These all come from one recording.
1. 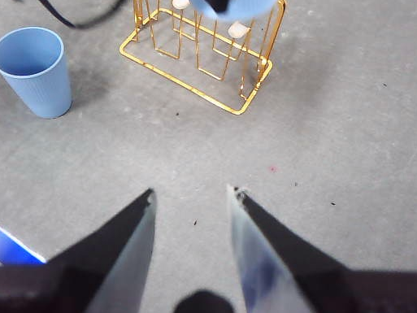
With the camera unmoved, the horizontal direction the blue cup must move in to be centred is right.
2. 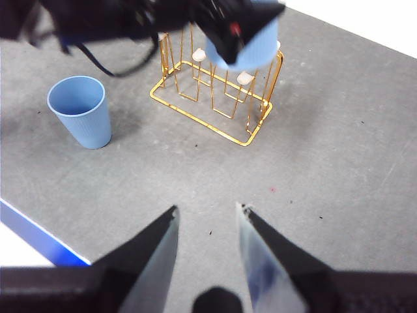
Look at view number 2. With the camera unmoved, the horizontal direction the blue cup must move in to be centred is right.
